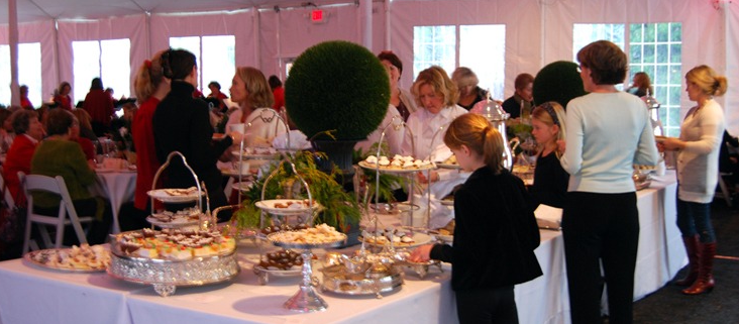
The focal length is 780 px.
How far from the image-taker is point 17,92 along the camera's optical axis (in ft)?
30.8

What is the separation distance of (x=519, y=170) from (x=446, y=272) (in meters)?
1.74

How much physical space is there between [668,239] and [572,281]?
5.97ft

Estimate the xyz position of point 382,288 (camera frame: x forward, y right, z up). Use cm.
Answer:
(212, 3, -34)

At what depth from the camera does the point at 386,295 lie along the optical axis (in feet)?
7.02

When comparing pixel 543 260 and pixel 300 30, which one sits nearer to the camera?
pixel 543 260

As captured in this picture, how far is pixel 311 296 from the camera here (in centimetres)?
199

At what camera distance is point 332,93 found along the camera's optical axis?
2633 millimetres

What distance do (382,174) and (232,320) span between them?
3.96 ft

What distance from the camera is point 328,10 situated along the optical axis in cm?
1201

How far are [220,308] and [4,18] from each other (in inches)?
604

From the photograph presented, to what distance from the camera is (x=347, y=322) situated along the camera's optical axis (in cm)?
191

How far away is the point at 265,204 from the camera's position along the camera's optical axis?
229 cm

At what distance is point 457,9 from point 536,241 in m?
9.00

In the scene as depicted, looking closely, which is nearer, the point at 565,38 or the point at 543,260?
the point at 543,260

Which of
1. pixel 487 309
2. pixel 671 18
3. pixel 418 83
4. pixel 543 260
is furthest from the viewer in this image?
pixel 671 18

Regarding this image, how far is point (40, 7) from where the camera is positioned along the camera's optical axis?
45.4 feet

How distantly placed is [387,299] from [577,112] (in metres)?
1.17

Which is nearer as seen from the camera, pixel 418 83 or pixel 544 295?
pixel 544 295

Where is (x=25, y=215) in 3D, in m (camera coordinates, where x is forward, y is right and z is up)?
(4.49, -1.99, -0.31)

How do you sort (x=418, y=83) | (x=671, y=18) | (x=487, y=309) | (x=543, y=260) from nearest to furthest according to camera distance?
(x=487, y=309) → (x=543, y=260) → (x=418, y=83) → (x=671, y=18)

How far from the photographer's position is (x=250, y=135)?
352 cm

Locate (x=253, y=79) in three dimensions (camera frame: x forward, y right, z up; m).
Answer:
(4.17, -0.62, 0.44)
